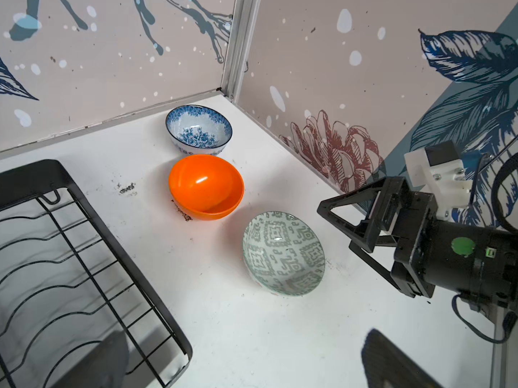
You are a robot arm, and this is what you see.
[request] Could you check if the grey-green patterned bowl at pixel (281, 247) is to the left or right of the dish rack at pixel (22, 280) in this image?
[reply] right
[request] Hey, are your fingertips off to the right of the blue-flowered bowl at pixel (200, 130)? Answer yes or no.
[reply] Yes.
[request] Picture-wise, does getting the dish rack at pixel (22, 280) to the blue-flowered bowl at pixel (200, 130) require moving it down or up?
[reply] up
